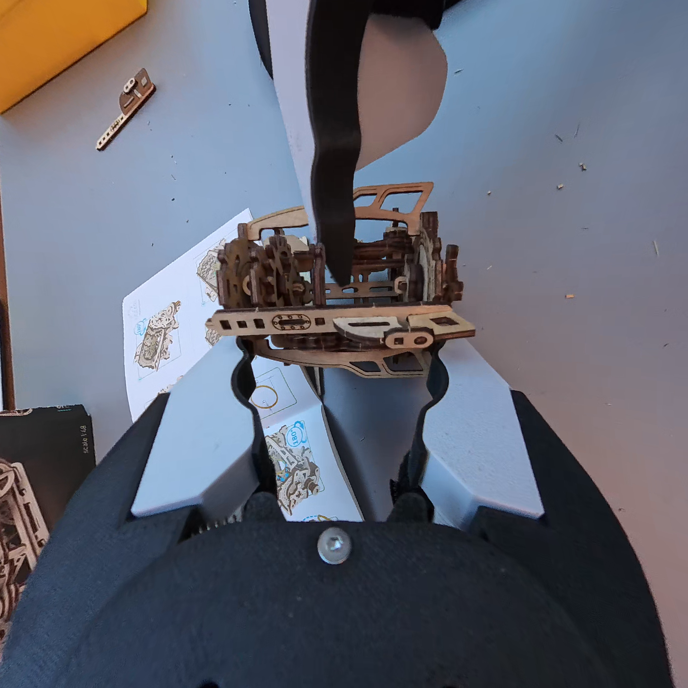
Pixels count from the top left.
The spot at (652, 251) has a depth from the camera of 5.1 inches.
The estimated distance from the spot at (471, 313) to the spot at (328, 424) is 4.1 inches.
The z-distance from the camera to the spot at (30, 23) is 10.7 inches.
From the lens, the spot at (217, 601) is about 1.7 inches away.
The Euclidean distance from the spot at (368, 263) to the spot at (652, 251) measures 5.1 inches.
